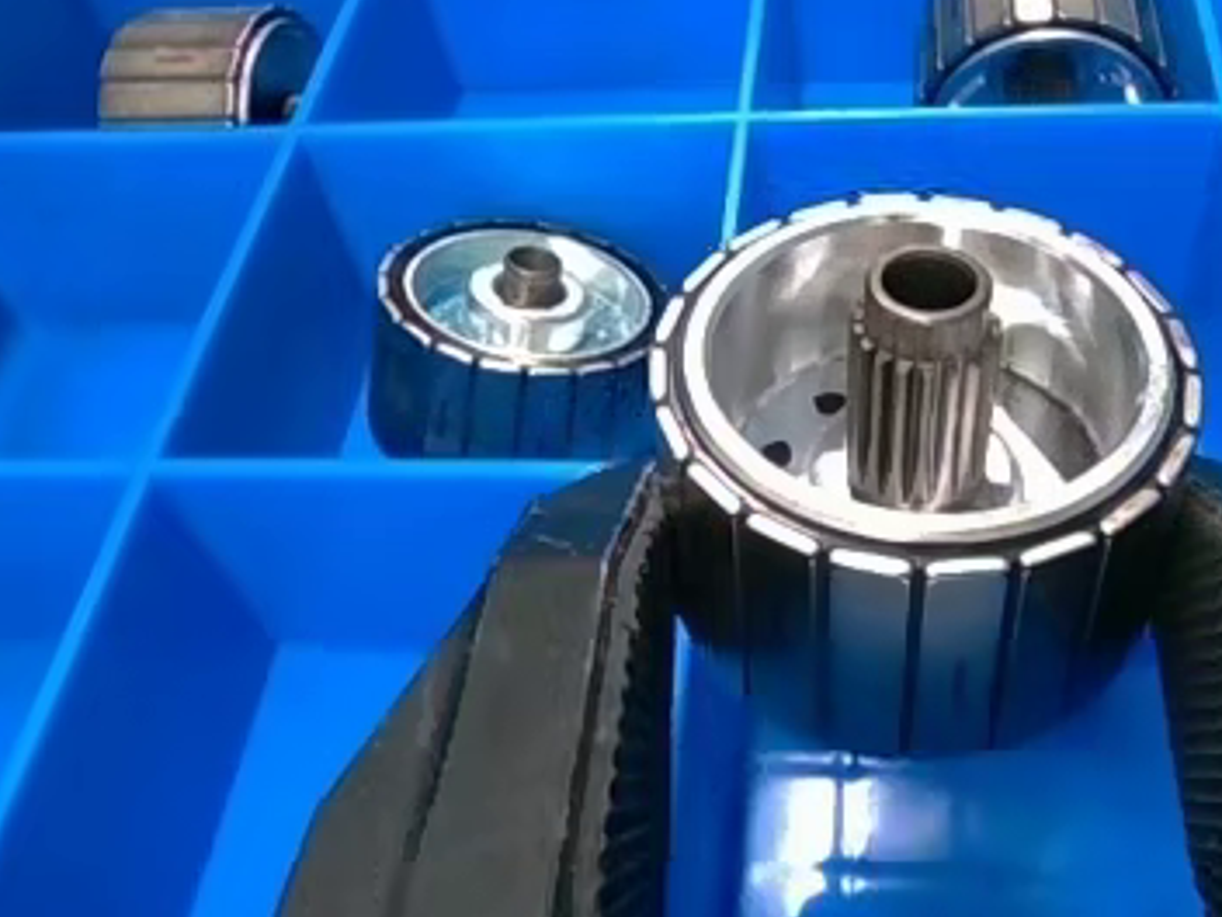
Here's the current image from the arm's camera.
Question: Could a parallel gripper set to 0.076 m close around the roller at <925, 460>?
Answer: Yes.

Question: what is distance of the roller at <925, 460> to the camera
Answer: 0.089 m.

